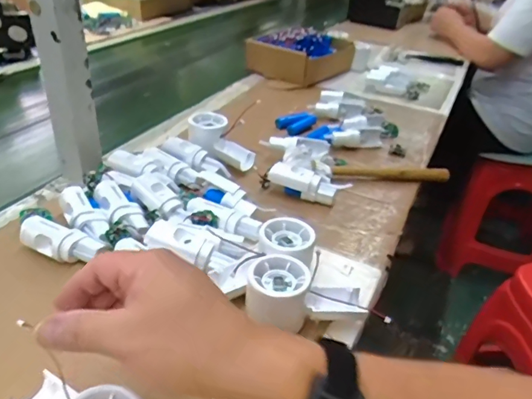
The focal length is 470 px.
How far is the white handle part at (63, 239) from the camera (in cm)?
50.0
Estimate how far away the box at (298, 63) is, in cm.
110.8
